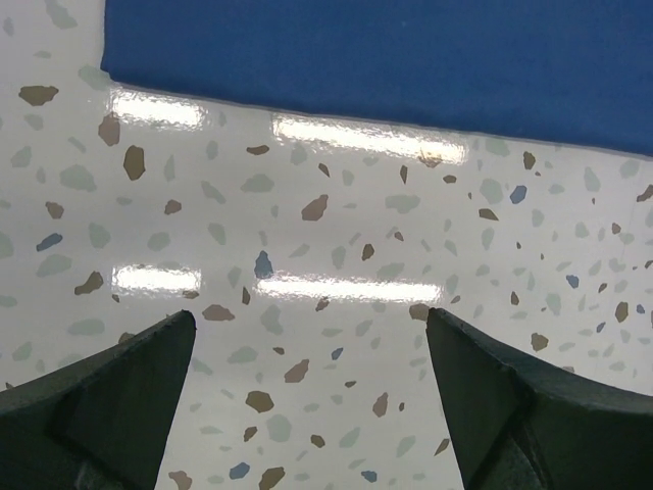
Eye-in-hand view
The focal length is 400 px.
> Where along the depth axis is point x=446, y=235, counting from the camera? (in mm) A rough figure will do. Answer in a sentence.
The camera's distance to point x=446, y=235 comes out to 298mm.
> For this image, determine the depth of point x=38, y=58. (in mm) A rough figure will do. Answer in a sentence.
Point x=38, y=58 sits 220mm from the camera.
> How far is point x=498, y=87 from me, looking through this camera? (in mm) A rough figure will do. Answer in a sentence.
The scene depth at point x=498, y=87 is 276mm.
